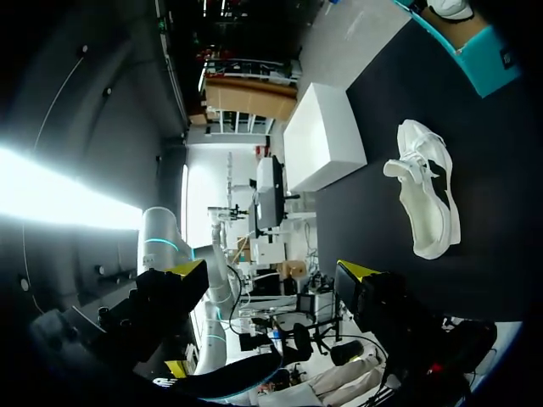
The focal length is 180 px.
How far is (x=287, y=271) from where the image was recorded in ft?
9.645

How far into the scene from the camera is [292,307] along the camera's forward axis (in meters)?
1.971

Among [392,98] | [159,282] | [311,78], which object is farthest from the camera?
[311,78]

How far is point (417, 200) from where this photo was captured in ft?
0.803

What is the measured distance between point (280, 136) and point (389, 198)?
3.968 meters

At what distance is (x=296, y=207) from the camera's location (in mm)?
2893

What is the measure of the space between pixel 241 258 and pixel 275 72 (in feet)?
13.732

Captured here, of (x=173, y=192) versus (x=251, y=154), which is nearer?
(x=173, y=192)

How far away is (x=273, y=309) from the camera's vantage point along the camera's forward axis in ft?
6.509

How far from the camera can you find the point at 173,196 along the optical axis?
4290mm

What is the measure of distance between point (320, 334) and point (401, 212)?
7.711 feet

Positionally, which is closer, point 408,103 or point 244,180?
point 408,103

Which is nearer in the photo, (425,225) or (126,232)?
(425,225)

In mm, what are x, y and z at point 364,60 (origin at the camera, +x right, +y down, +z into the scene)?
(900, -1370, 1186)

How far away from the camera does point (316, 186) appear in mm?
750

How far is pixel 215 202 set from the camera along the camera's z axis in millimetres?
4514

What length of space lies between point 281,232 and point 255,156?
7.802ft

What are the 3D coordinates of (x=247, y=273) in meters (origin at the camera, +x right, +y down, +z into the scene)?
(-0.654, 1.896, 4.349)

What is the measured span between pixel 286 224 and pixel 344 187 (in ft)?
9.627

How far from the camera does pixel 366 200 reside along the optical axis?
1.641 ft

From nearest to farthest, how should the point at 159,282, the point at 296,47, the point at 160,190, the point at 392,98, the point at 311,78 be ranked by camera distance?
the point at 159,282
the point at 392,98
the point at 311,78
the point at 296,47
the point at 160,190

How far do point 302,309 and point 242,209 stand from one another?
294.4 centimetres

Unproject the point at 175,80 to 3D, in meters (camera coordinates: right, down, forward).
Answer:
(-2.116, -2.592, 2.840)
